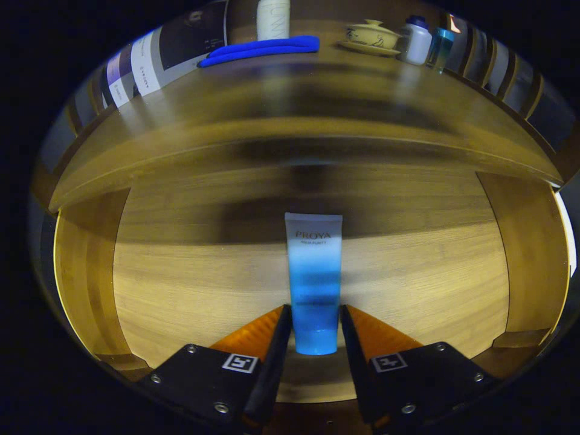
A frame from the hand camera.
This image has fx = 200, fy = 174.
* **farther item, the surface at [226, 355] vs the blue-and-white cosmetic tube @ [315, 260]:** blue-and-white cosmetic tube @ [315, 260]
* **measured distance the surface at [226, 355] to the blue-and-white cosmetic tube @ [315, 260] (inches):** 3.8
* **the surface at [309, 280] observed depth (inches):** 5.3
* **farthest of the surface at [312, 364] and the surface at [196, 240]:** surface at [196, 240]
